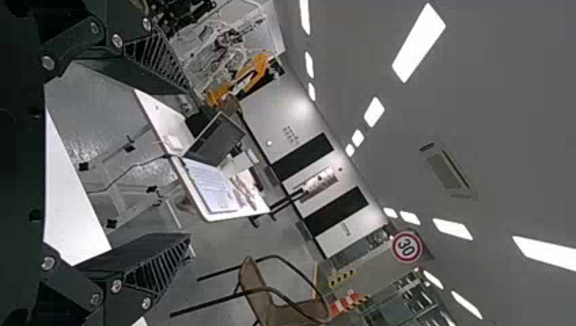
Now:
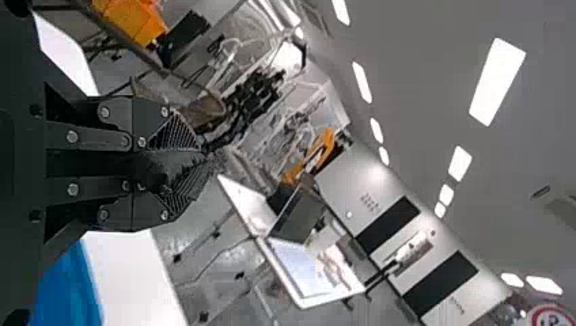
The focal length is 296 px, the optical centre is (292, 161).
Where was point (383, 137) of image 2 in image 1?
[314, 73]
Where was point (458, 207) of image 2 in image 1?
[365, 150]
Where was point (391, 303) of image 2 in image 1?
[293, 224]
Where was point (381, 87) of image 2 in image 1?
[321, 21]
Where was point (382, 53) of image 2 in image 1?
out of view
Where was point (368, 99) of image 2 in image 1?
[307, 30]
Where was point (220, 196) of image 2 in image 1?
[136, 110]
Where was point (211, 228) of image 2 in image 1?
[123, 141]
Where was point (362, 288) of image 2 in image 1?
[267, 209]
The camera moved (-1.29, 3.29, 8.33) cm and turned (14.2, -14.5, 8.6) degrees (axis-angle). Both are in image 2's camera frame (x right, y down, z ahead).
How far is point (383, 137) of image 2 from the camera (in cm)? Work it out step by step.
Same point in image 1: (314, 73)
Lens distortion: small
With the camera's turn undone = (314, 73) rotated by (-14.2, 14.5, -8.6) degrees = (382, 139)
Parallax in y = 139 - 137 = 2 px, too small to triangulate
Depth by eye ~ 753.6 cm
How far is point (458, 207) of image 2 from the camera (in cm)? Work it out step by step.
Same point in image 1: (365, 150)
Lens distortion: small
With the camera's turn undone = (365, 150) rotated by (-14.2, 14.5, -8.6) degrees = (457, 209)
Parallax in y = 209 - 207 = 2 px, too small to triangulate
Depth by eye ~ 656.4 cm
